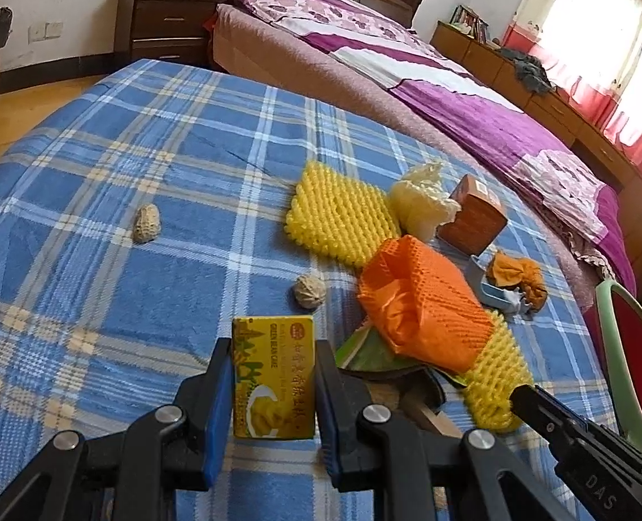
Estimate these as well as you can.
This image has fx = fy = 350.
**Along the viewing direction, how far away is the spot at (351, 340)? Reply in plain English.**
17.5 cm from the camera.

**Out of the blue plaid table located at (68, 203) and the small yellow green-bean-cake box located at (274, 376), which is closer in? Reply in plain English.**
I'd say the small yellow green-bean-cake box.

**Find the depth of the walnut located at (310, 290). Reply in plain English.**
Roughly 18.3 cm from the viewpoint.

